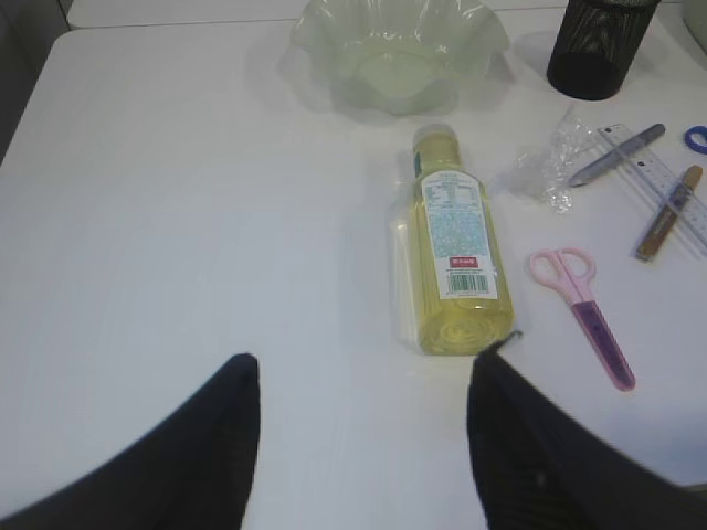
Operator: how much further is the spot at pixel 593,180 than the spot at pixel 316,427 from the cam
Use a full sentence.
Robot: Along the viewing axis, the spot at pixel 593,180 lies beyond the spot at pixel 316,427 by 14.6 cm.
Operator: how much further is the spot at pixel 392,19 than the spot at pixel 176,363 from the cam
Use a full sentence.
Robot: Along the viewing axis, the spot at pixel 392,19 lies beyond the spot at pixel 176,363 by 24.6 cm.
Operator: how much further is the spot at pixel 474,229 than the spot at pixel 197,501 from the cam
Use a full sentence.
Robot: Along the viewing axis, the spot at pixel 474,229 lies beyond the spot at pixel 197,501 by 30.5 cm.
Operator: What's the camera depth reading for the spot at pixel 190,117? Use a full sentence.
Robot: The camera sees the spot at pixel 190,117 at a depth of 55.6 cm.
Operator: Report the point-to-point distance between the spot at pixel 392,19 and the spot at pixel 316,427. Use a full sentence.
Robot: The spot at pixel 392,19 and the spot at pixel 316,427 sit about 47.4 cm from each other.
